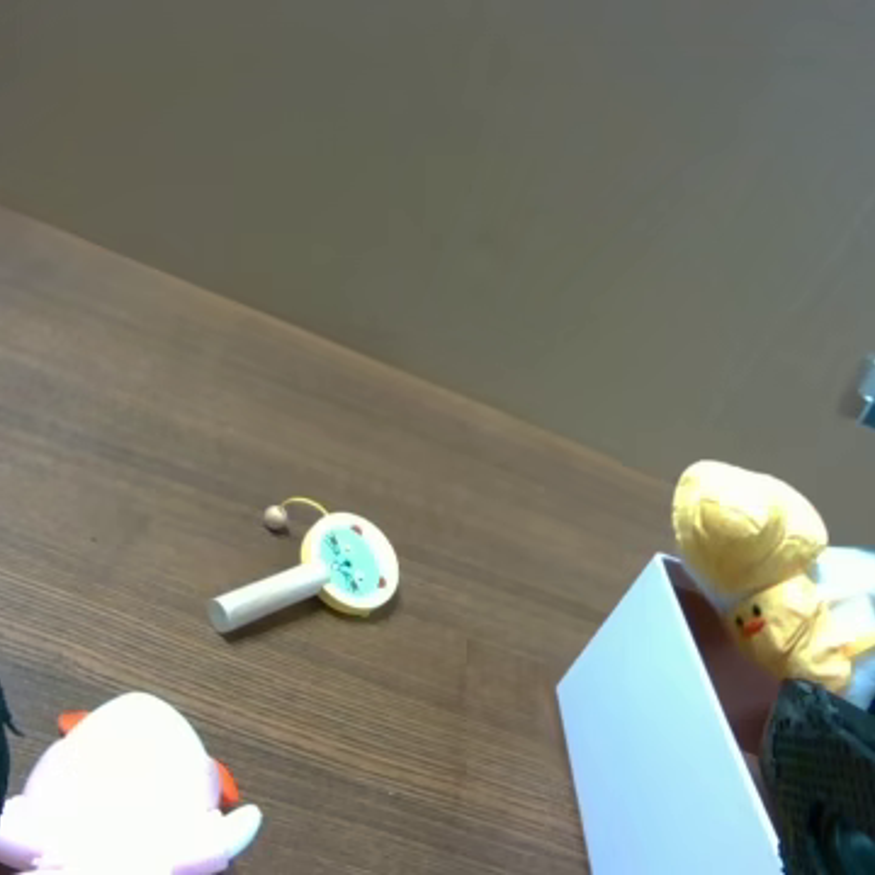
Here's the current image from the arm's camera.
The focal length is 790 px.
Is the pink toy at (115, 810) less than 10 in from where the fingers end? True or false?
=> true
